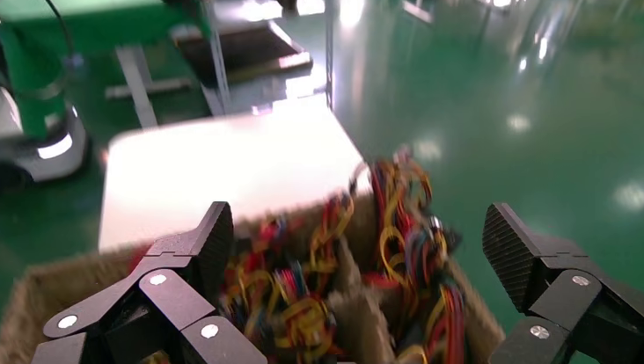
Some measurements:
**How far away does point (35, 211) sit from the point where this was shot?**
~1.61 m

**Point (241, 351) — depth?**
~0.07 m

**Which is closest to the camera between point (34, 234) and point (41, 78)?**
point (41, 78)

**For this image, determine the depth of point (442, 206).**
~1.65 m

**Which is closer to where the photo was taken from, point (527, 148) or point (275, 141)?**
point (275, 141)

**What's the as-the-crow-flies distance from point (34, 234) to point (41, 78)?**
~0.68 m

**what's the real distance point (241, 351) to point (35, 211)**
~1.94 m

